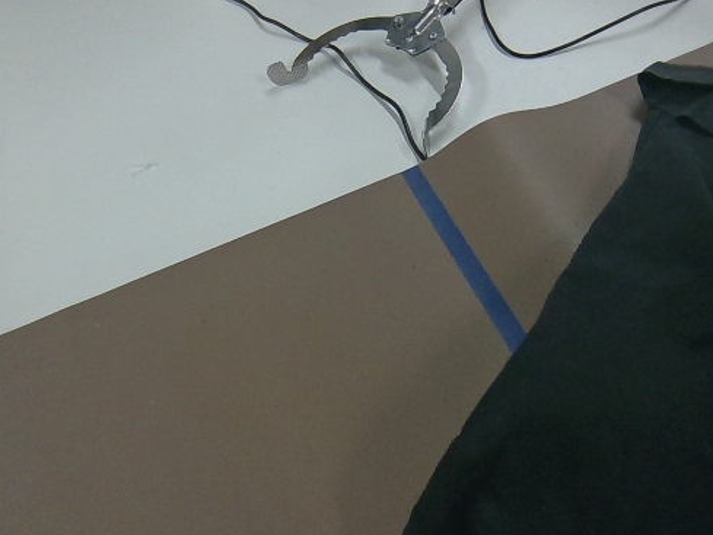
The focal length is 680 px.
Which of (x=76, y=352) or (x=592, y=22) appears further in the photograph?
(x=592, y=22)

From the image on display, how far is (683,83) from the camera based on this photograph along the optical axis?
14.04 inches

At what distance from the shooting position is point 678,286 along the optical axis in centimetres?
27.8

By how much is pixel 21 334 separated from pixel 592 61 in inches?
18.00

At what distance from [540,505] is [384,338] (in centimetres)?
10.3

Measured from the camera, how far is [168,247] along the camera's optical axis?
50.3 centimetres

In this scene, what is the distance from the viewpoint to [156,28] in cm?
65.9

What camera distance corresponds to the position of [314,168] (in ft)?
1.725

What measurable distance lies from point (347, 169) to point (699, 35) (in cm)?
30.8

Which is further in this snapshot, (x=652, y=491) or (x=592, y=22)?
(x=592, y=22)

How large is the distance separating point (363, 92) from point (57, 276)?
0.908 ft

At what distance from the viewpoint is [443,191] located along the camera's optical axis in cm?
35.7

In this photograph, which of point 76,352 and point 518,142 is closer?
point 76,352

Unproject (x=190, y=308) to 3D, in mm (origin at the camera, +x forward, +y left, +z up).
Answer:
(342, 83, -21)

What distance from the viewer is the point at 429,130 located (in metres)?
0.518

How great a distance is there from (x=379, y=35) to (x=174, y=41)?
0.636 ft

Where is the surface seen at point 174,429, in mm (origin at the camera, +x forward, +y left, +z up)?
(307, 82, -73)

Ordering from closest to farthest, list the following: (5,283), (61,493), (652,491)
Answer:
(652,491)
(61,493)
(5,283)

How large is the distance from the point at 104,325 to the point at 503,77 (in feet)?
1.209

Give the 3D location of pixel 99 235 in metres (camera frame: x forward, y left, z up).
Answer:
(0.520, 0.193, 0.024)

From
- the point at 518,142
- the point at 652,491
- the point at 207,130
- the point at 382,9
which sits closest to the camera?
the point at 652,491

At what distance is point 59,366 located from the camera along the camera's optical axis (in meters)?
0.336

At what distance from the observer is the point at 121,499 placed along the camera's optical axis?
29.3 cm
